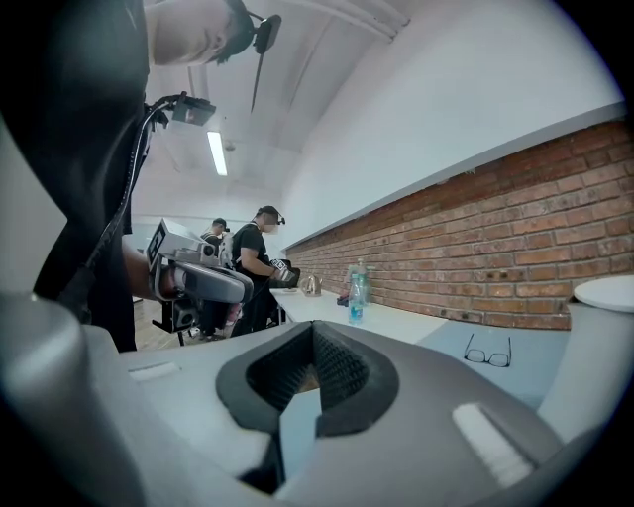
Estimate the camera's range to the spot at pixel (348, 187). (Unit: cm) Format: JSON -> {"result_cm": 114.4}
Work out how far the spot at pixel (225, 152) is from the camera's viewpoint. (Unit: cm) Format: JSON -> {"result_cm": 208.0}
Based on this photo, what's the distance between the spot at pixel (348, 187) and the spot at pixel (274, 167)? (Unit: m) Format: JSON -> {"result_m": 2.544}
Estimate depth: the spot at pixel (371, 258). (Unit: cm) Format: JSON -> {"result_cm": 104.8}
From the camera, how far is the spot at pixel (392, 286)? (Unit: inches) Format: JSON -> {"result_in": 33.7}
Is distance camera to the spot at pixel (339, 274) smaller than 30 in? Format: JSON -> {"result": false}
